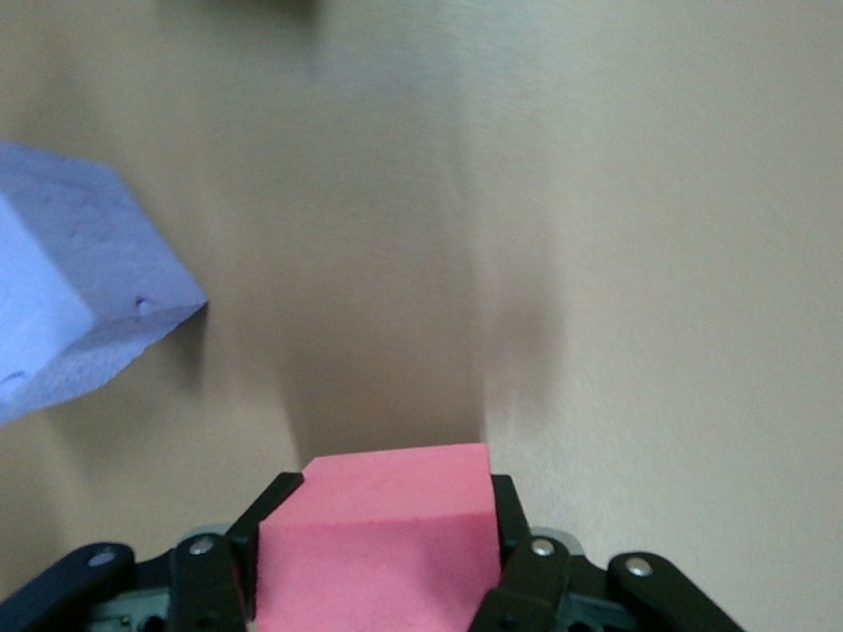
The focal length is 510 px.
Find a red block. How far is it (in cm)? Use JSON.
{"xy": [382, 527], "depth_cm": 11.7}
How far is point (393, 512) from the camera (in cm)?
12.0
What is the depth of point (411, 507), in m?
0.122
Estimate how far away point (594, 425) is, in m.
0.181
